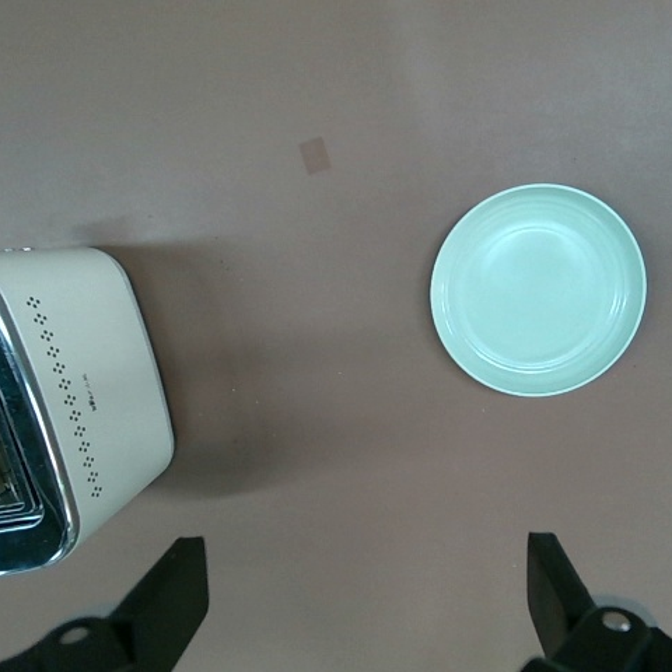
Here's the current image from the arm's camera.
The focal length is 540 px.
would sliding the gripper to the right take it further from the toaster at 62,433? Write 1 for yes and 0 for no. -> 1
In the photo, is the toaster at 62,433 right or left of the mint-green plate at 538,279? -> Left
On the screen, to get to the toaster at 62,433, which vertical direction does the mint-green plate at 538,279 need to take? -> Down
